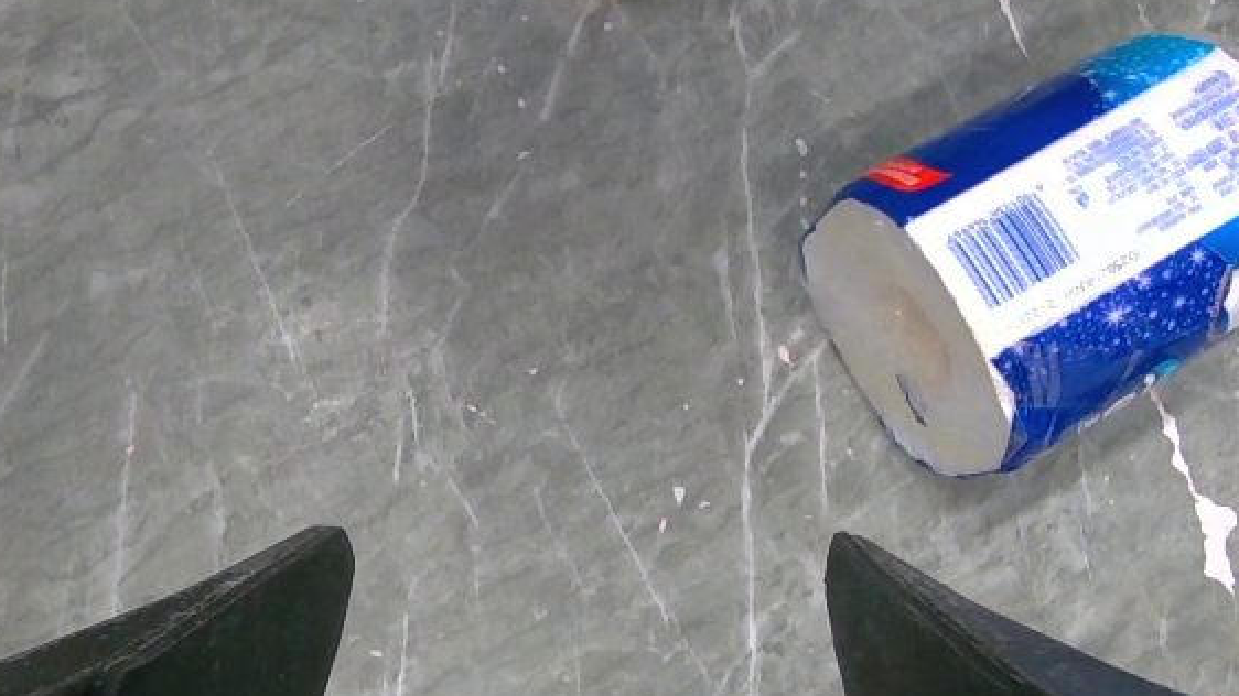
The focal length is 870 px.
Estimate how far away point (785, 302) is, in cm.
33.4
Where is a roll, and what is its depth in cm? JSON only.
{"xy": [1010, 278], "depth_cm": 23.1}
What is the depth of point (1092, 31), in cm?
34.8
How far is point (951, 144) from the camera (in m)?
0.252
